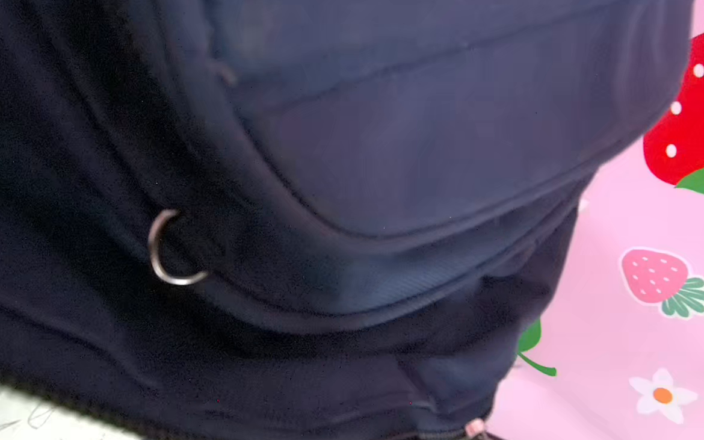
i need the depth for the spot at pixel (579, 249)
A: 25.2 inches
B: 54.6 inches
C: 11.6 inches
D: 5.4 inches
A
The spot at pixel (600, 202) and the spot at pixel (512, 151): which is further from the camera?
A: the spot at pixel (600, 202)
B: the spot at pixel (512, 151)
A
How far is the spot at pixel (40, 428) from me, looking through this camera?
A: 0.4 inches
B: 0.9 inches
C: 1.9 inches
D: 4.0 inches
D
What is the direct line distance between the spot at pixel (40, 428) and the spot at pixel (662, 237)?
A: 47.5 inches
B: 83.2 inches
C: 27.2 inches
D: 15.5 inches
C
From where the camera sits, does the spot at pixel (427, 130) lie nearer than the spot at pixel (698, 38)?
A: Yes
B: No
A
Find out if the spot at pixel (662, 237) is farther than 60 inches from the camera
A: No
B: Yes
A
Not the pixel distance, the real one: how far is the spot at pixel (600, 202) from the spot at pixel (427, 130)?
A: 25.5 inches
B: 13.8 inches
A
